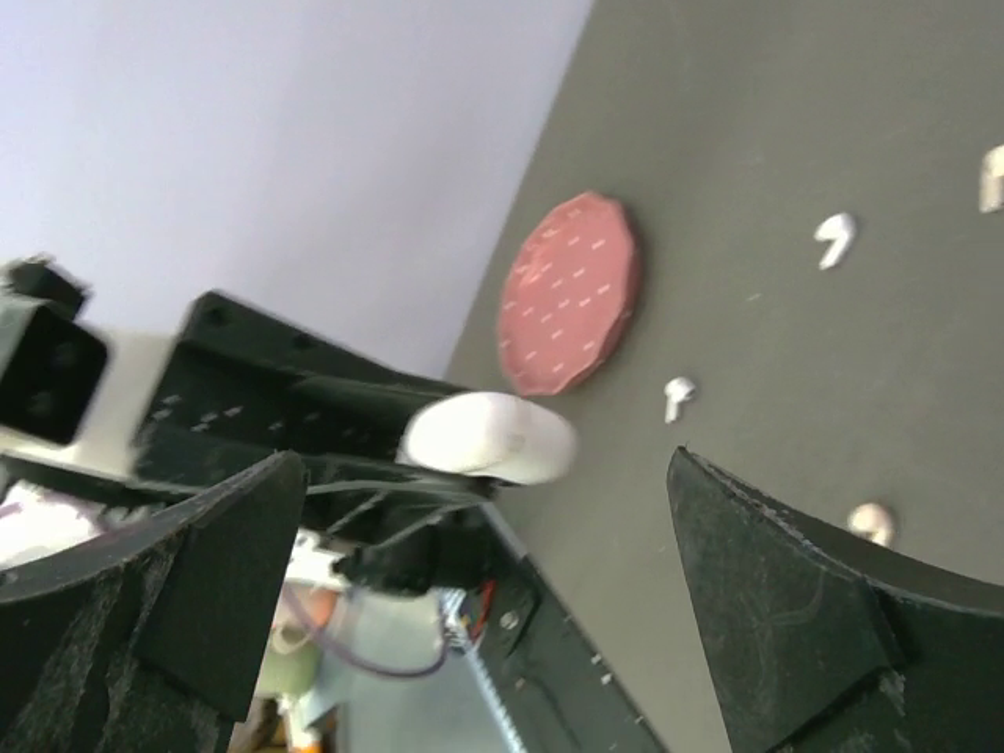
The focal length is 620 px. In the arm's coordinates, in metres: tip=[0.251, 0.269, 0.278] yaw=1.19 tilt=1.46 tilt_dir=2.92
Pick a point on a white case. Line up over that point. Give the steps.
White case: pixel (490, 435)
Spot straight below the gripper: (959, 581)
Gap right in the image ~ -0.022 m
Gap up in the image ~ 0.020 m
Image right, in the arm's axes = (cos(yaw), sin(yaw)) = (cos(1.19), sin(1.19)) = (0.372, 0.928)
Image up, in the arm's axes = (-sin(yaw), cos(yaw)) = (-0.928, 0.372)
Move = gap right * image right + gap up * image up = -0.022 * (0.372, 0.928) + 0.020 * (-0.928, 0.372) = (-0.027, -0.013) m
New position = tip + move = (0.251, 0.269) + (-0.027, -0.013) = (0.224, 0.256) m
Distance to move = sqrt((-0.027)**2 + (-0.013)**2) = 0.030 m
Lined up to begin with (within 0.02 m)? 0.030 >= 0.02, so no
